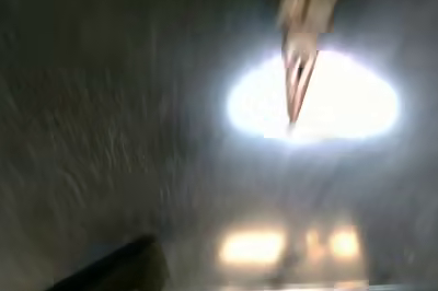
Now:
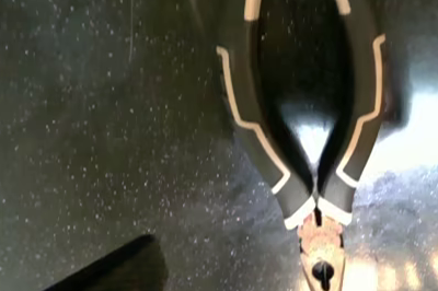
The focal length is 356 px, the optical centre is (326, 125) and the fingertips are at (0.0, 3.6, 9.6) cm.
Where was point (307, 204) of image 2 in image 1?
out of view
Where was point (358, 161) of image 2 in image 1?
out of view
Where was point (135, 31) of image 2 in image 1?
out of view
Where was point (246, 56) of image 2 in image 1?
out of view
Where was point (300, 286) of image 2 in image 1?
[274, 67]
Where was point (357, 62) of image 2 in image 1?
out of view
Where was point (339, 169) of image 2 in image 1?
out of view
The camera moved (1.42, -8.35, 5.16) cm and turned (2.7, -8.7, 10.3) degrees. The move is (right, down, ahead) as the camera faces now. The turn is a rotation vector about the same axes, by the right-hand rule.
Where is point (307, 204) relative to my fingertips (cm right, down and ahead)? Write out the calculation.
Match in image 1: out of view, so can't triangulate
Depth by eye ≈ 13.5 cm
Right of the camera = (x - centre x) · depth / focal length = (307 - 326) · 13.5 / 356 = -0.7 cm
Down from the camera = (y - centre y) · depth / focal length = (204 - 125) · 13.5 / 356 = 3.0 cm
From the fingertips = (right, down, depth) - fingertips = (-0.7, 3.0, 13.5) - (0.0, 3.6, 9.6) = (-0.7, -0.6, 3.9) cm
Between the fingers? no
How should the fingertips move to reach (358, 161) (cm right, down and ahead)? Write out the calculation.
Match in image 1: out of view, so can't triangulate
Depth by eye ≈ 12.8 cm
Right of the camera = (x - centre x) · depth / focal length = (358 - 326) · 12.8 / 356 = 1.2 cm
Down from the camera = (y - centre y) · depth / focal length = (161 - 125) · 12.8 / 356 = 1.3 cm
From the fingertips = (right, down, depth) - fingertips = (1.2, 1.3, 12.8) - (0.0, 3.6, 9.6) = (1.2, -2.3, 3.2) cm
Between the fingers? no
